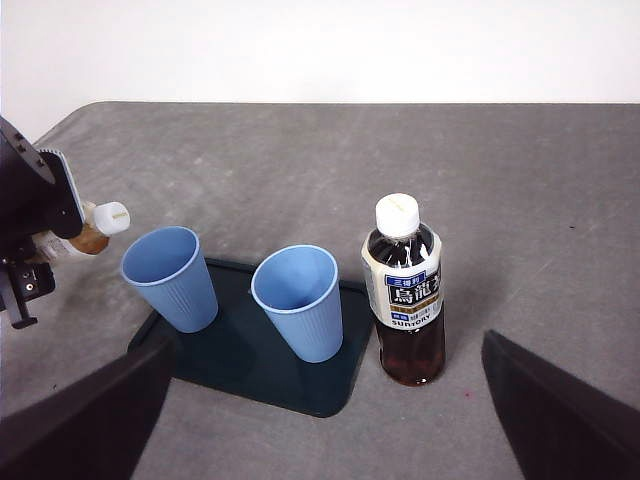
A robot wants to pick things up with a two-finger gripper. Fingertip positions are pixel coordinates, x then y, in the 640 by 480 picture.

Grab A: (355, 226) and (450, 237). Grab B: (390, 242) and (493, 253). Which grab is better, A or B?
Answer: A

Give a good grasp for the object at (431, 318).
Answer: [[356, 223], [445, 254]]

